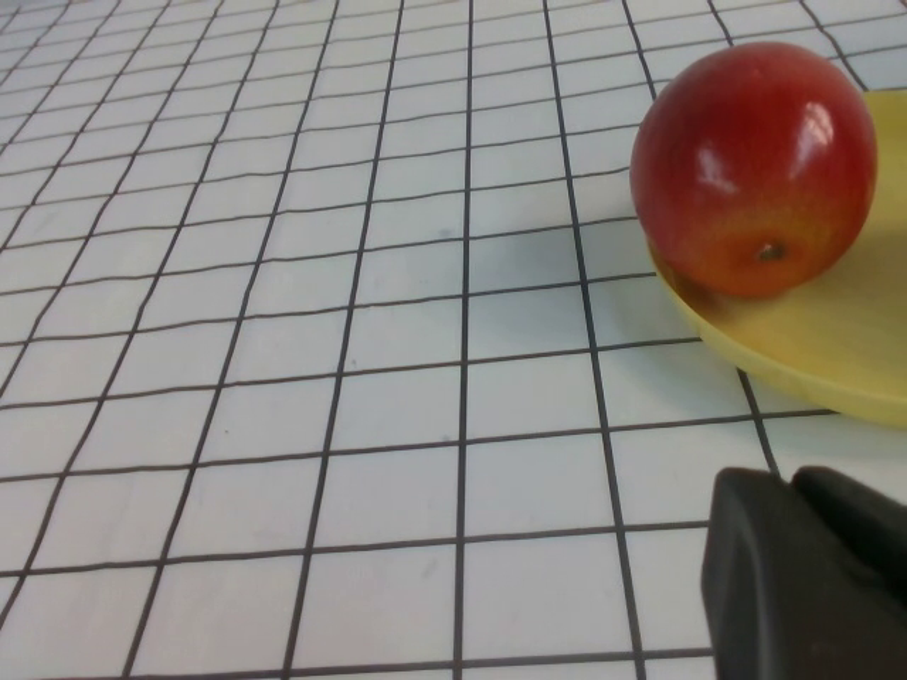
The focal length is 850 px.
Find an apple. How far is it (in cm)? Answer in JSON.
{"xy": [754, 159], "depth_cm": 26.9}
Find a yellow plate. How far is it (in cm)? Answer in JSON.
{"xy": [826, 343], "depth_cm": 29.7}
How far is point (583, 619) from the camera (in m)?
0.24
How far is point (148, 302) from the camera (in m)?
0.39
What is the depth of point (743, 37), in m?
0.48
